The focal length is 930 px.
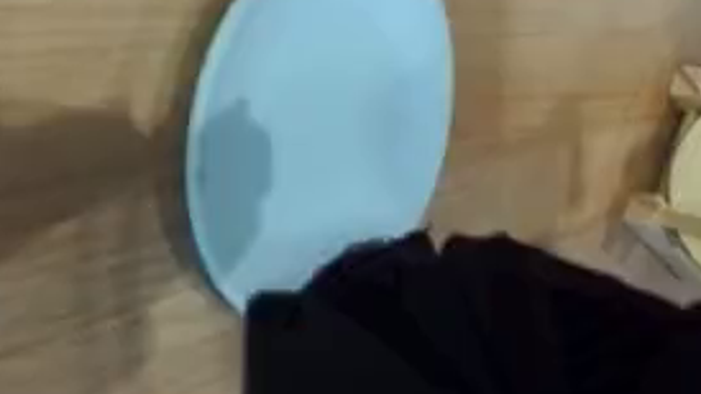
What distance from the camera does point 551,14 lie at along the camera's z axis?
0.37m

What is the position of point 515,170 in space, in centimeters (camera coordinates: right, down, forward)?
(6.3, -1.1, 37.5)

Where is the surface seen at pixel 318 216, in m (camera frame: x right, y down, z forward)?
(-0.010, 0.006, 0.271)

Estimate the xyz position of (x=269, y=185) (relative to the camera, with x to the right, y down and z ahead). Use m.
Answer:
(-0.022, -0.003, 0.250)

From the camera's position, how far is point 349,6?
0.26 m

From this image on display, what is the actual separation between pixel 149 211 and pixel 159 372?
0.148 ft

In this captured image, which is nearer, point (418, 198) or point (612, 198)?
point (418, 198)

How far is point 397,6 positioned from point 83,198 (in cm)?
11.5

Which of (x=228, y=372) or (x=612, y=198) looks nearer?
(x=228, y=372)

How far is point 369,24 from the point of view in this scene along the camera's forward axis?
0.27m

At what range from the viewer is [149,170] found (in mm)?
221

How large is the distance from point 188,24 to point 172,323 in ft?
0.25

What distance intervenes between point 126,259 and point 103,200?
1.8 cm

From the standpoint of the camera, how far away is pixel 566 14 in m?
0.38

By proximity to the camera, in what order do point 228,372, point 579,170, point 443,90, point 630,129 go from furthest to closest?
point 630,129, point 579,170, point 443,90, point 228,372

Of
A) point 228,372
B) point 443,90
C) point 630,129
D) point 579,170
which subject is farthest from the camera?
point 630,129

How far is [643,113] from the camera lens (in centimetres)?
46.7

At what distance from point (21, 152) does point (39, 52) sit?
0.070 feet

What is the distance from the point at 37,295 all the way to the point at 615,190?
0.33 meters

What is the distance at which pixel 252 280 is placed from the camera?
0.823ft

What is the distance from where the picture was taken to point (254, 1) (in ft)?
0.74

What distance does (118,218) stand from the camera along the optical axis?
0.22 metres
